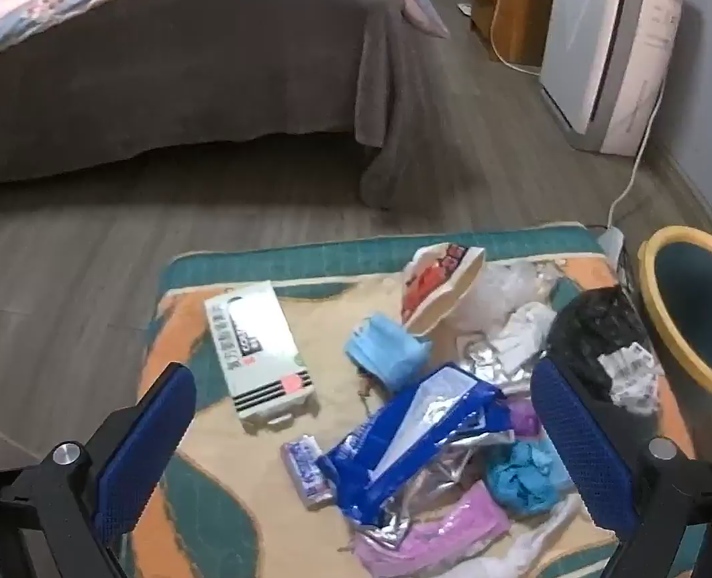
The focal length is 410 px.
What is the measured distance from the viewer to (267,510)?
0.25 meters

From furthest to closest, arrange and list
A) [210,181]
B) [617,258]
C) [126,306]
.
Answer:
[210,181] → [126,306] → [617,258]

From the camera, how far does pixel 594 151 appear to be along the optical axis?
0.92 meters

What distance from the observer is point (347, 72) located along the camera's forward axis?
0.61m

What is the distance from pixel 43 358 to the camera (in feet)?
1.88

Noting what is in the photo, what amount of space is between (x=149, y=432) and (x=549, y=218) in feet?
2.72

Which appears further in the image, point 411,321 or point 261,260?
point 261,260

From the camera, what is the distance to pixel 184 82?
652mm

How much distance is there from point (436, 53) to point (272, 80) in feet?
3.33

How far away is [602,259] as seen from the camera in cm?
37.5

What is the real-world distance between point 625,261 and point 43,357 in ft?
3.51

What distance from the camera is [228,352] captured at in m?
0.32

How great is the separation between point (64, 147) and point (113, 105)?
219mm

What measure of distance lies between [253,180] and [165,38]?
0.36 meters

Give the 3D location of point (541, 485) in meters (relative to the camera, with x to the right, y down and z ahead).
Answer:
(0.127, 0.140, 0.244)

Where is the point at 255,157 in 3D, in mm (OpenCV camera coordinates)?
(-236, -301, 906)

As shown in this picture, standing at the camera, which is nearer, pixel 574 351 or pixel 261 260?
pixel 574 351

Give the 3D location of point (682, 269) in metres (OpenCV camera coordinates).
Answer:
(0.369, -0.011, 0.360)

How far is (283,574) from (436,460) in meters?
0.13

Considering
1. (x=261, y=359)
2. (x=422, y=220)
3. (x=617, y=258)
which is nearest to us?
(x=261, y=359)

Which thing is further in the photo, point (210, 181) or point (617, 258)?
point (210, 181)

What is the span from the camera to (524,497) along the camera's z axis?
242 millimetres

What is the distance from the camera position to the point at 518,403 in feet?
0.94
